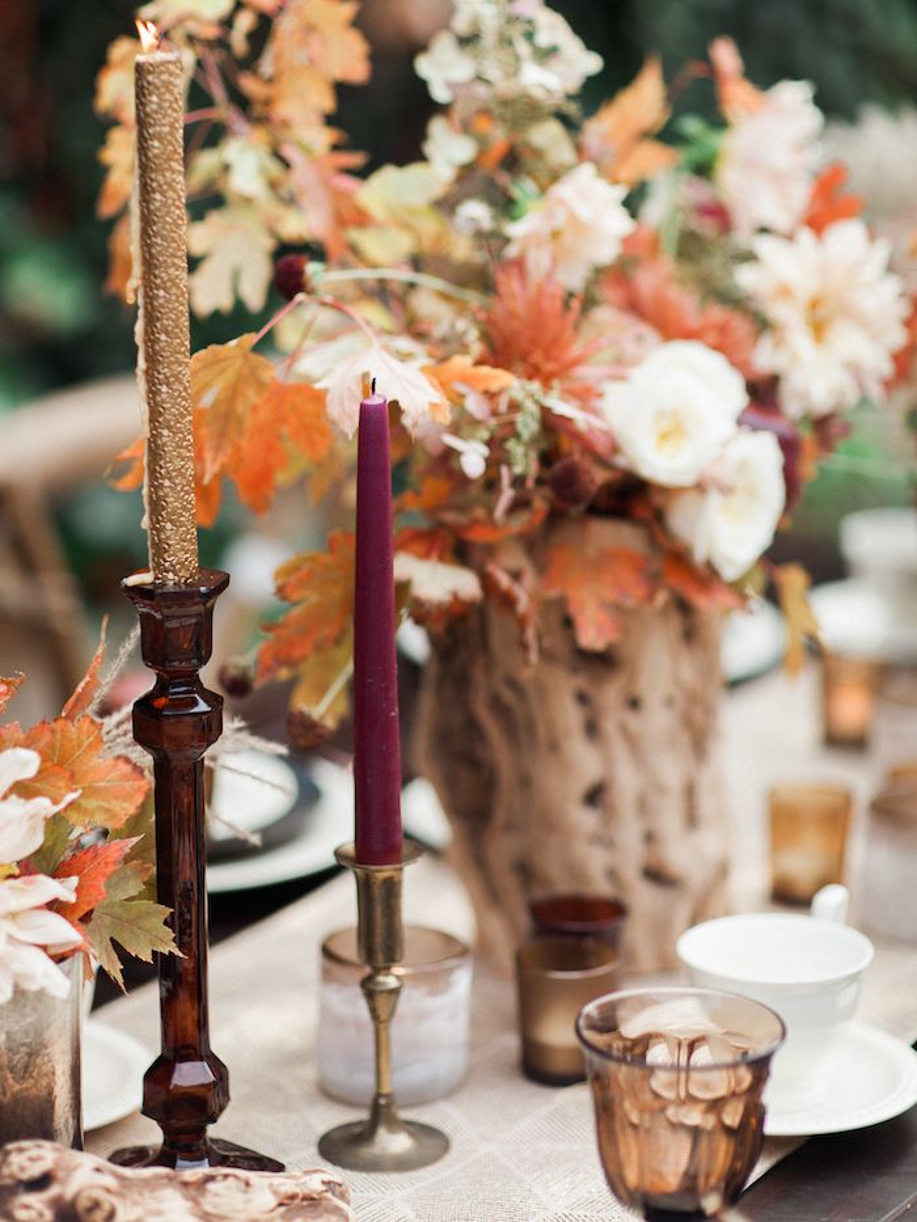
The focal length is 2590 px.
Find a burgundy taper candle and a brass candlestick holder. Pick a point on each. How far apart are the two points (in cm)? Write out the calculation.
Burgundy taper candle: at (374, 648), depth ≈ 121.8 cm
Brass candlestick holder: at (381, 1003), depth ≈ 126.2 cm
Gap in the image plane ≈ 17.3 cm
Depth gap = 126.2 − 121.8 = 4.4 cm
Distance = √(gap in the image plane² + depth gap²) = √(17.3² + 4.4²) = 17.9 cm
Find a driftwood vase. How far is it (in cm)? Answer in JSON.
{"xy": [582, 768], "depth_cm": 149.9}
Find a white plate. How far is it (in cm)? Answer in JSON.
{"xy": [325, 833], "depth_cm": 175.0}
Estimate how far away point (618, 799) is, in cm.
150.7
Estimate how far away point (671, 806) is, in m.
1.526
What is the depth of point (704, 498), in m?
1.427
